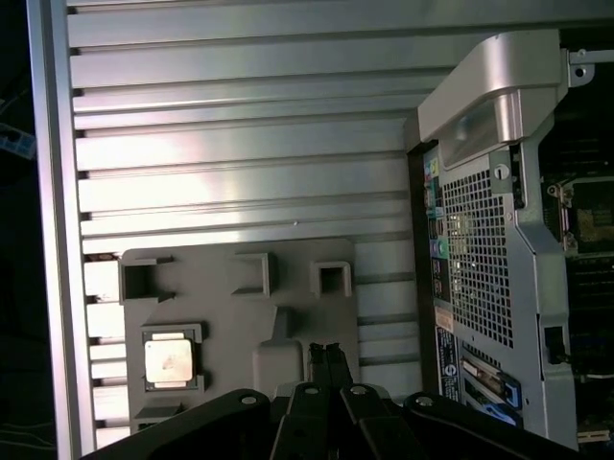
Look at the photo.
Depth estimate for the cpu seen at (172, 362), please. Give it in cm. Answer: 34.0 centimetres
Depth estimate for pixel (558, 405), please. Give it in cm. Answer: 19.8 centimetres
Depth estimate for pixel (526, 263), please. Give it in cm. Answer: 20.5 centimetres
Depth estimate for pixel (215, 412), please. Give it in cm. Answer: 10.0 centimetres
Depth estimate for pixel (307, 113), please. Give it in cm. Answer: 36.5 centimetres
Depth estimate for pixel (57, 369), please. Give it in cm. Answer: 35.8 centimetres
